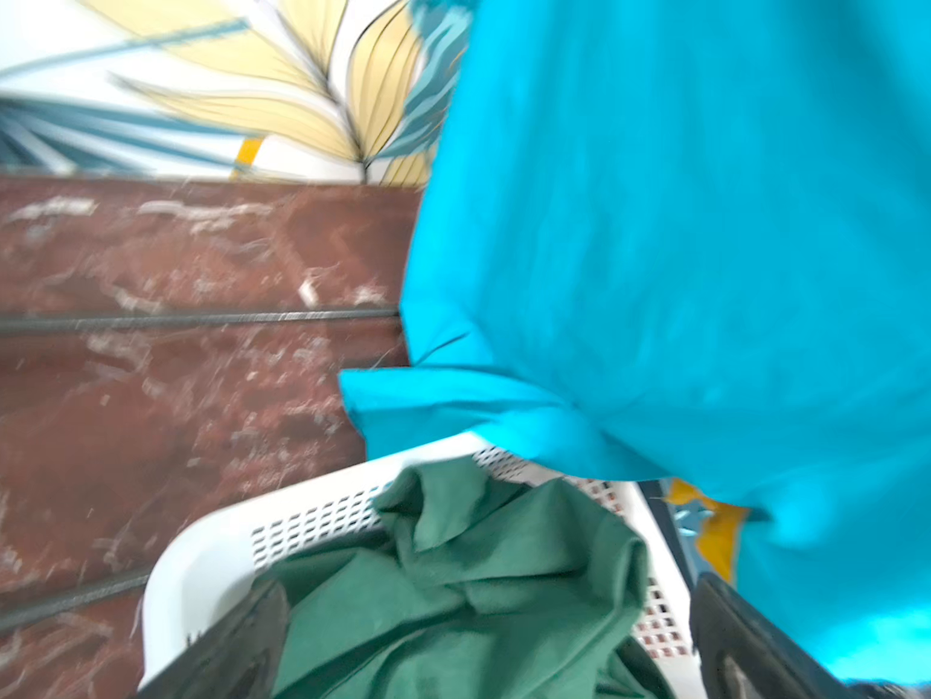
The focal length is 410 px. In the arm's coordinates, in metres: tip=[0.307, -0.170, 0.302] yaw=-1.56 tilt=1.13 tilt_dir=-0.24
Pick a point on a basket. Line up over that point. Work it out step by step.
Basket: at (210, 562)
Spot straight below the gripper: (338, 633)
Offset right in the image ≈ -0.075 m
Offset up in the image ≈ 0.031 m
Image right, in the arm's axes = (cos(yaw), sin(yaw)) = (cos(-1.56), sin(-1.56)) = (0.011, -1.000)
Image up, in the arm's axes = (-sin(yaw), cos(yaw)) = (1.000, 0.011)
Move = offset right × image right + offset up × image up = -0.075 × (0.011, -1.000) + 0.031 × (1.000, 0.011) = (0.030, 0.075) m
Target = tip + move = (0.307, -0.170) + (0.030, 0.075) = (0.337, -0.095) m
Distance to move = √(0.030² + 0.075²) = 0.081 m
Lined up to begin with (within 0.02 m)? 0.081 ≥ 0.02, so no
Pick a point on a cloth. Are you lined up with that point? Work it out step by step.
Cloth: at (468, 620)
Spot straight below the gripper: (338, 633)
Offset right in the image ≈ 0.082 m
Offset up in the image ≈ 0.008 m
Image right, in the arm's axes = (cos(yaw), sin(yaw)) = (cos(-1.56), sin(-1.56)) = (0.011, -1.000)
Image up, in the arm's axes = (-sin(yaw), cos(yaw)) = (1.000, 0.011)
Move = offset right × image right + offset up × image up = 0.082 × (0.011, -1.000) + 0.008 × (1.000, 0.011) = (0.009, -0.082) m
Target = tip + move = (0.307, -0.170) + (0.009, -0.082) = (0.316, -0.252) m
Distance to move = √(0.009² + (-0.082)²) = 0.082 m
Lined up (within 0.02 m)? 0.082 ≥ 0.02, so no
